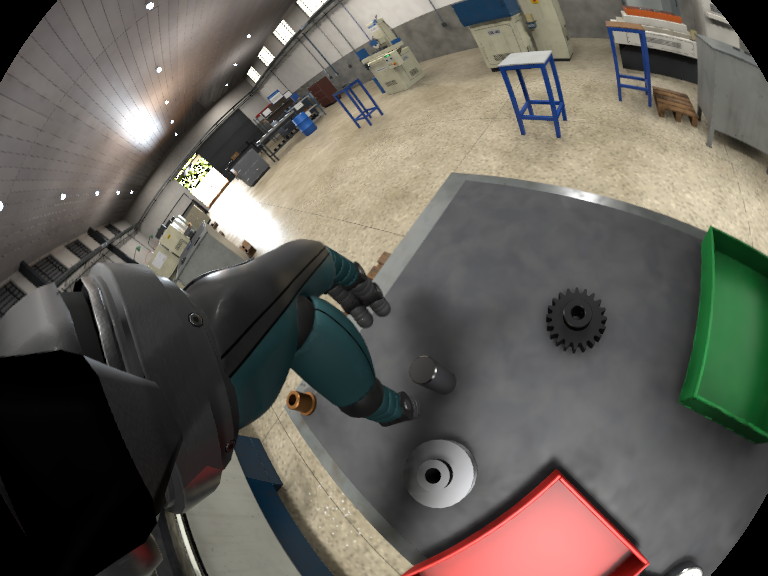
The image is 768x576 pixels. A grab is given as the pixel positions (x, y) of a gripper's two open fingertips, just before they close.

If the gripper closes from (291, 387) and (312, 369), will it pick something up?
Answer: No

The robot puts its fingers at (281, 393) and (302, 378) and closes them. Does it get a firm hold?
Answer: No

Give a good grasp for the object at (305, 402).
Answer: [[302, 419], [309, 388]]

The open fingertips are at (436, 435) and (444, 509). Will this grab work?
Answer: Yes

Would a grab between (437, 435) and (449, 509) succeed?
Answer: Yes

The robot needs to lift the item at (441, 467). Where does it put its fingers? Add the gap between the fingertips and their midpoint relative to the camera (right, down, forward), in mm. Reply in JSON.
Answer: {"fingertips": [[428, 437], [453, 507]], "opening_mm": 90, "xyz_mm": [62, 202, 233]}

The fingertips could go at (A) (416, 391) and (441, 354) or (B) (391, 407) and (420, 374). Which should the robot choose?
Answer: A

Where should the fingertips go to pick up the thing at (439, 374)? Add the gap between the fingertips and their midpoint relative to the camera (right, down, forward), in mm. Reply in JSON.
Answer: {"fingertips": [[422, 396], [446, 356]], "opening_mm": 50, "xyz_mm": [54, 95, 268]}

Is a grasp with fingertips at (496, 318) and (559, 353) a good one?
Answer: No

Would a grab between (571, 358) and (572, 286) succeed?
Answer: Yes

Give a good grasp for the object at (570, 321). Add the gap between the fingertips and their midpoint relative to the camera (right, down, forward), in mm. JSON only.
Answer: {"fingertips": [[540, 311], [610, 331]], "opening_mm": 90, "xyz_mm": [215, 37, 238]}

